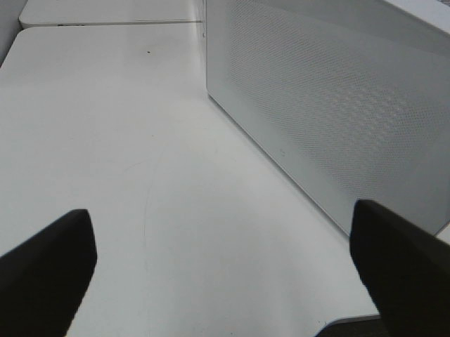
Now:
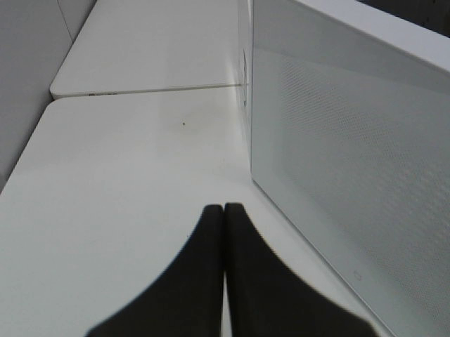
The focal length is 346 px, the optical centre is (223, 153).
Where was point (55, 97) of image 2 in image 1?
[24, 27]
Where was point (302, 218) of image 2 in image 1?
[245, 119]
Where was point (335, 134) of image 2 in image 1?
[265, 37]
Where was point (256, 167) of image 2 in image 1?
[210, 83]
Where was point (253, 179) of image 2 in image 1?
[208, 94]
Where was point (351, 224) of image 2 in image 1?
[276, 111]
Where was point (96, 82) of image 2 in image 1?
[64, 14]
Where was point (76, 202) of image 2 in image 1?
[53, 111]
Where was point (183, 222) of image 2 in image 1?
[148, 127]
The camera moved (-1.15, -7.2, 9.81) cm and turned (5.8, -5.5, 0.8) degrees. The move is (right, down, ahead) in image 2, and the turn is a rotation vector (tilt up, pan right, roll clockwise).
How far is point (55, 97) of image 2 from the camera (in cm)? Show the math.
Same point in image 1: (24, 27)
Lens distortion: small
Corrected for the turn = (24, 27) rotated by (-5.8, 5.5, -0.8) degrees = (70, 73)
Disparity in y = 73 - 97 = -24 px
Pixels from centre = 73 - 153 = -80 px
Depth = (focal length * move down - pixels from centre * move ahead) / disparity = (346 * (-7.2) - (-80) * 9.81) / (-24) = (-2491.2 - (-784.8)) / (-24) = -1706.4 / (-24) = 71.1 cm
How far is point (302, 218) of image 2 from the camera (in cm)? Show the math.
Same point in image 1: (245, 119)
Lens distortion: small
Corrected for the turn = (245, 119) rotated by (-5.8, 5.5, -0.8) degrees = (278, 153)
Disparity in y = 153 - 218 = -65 px
Pixels from centre = 153 - 153 = 0 px
Depth = (focal length * move down - pixels from centre * move ahead) / disparity = (346 * (-7.2) - 0 * 9.81) / (-65) = (-2491.2 - 0) / (-65) = -2491.2 / (-65) = 38.3 cm
